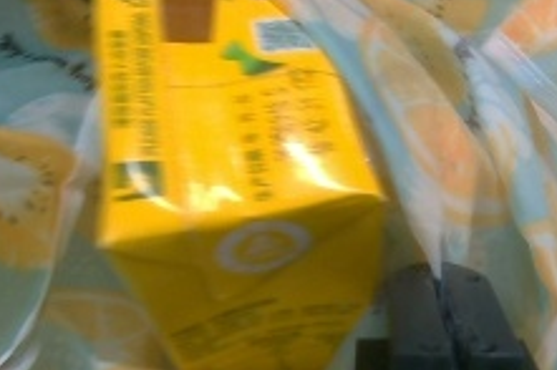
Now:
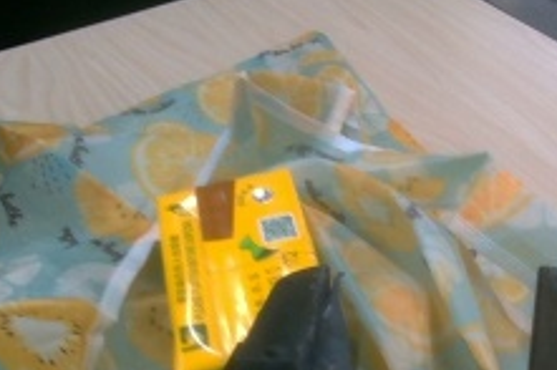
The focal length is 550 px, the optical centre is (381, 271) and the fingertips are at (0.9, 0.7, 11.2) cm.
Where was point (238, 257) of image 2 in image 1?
[219, 70]
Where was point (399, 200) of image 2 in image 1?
[443, 32]
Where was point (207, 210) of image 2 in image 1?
[176, 1]
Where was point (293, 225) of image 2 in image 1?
[306, 33]
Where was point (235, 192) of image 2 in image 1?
out of view
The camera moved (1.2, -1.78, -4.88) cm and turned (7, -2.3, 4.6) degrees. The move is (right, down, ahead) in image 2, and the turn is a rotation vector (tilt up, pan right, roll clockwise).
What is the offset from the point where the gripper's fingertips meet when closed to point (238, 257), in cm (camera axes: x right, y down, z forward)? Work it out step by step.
In image 1: (219, 70)
Lens distortion: small
Without the rotation = (219, 70) rotated by (-7, 2.3, -4.6) degrees = (236, 157)
Shift in y = 157 - 257 = -100 px
Pixels from centre = 157 - 271 = -114 px
Depth = (focal length * move down - pixels from centre * move ahead) / shift = (550 * (-1.78) - (-114) * (-4.88)) / (-100) = (-979 - 556.32) / (-100) = -1535.32 / (-100) = 15.4 cm
Right of the camera = (x - centre x) * depth / focal length = (238 - 381) * 15.4 / 550 = -4.0 cm
Down from the camera = (y - centre y) * depth / focal length = (257 - 271) * 15.4 / 550 = -0.4 cm
From the fingertips = (right, down, depth) - fingertips = (-4.0, -0.4, 15.4) - (0.9, 0.7, 11.2) = (-4.9, -1.1, 4.2) cm
Between the fingers? no
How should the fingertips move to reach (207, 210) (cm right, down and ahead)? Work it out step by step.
In image 1: (176, 1)
Lens distortion: small
Without the rotation = (176, 1) rotated by (-7, 2.3, -4.6) degrees = (193, 98)
Shift in y = 98 - 210 = -112 px
Pixels from centre = 98 - 271 = -173 px
Depth = (focal length * move down - pixels from centre * move ahead) / shift = (550 * (-1.78) - (-173) * (-4.88)) / (-112) = (-979 - 844.24) / (-112) = -1823.24 / (-112) = 16.3 cm
Right of the camera = (x - centre x) * depth / focal length = (207 - 381) * 16.3 / 550 = -5.2 cm
Down from the camera = (y - centre y) * depth / focal length = (210 - 271) * 16.3 / 550 = -1.8 cm
From the fingertips = (right, down, depth) - fingertips = (-5.2, -1.8, 16.3) - (0.9, 0.7, 11.2) = (-6.1, -2.5, 5.1) cm
Between the fingers? no
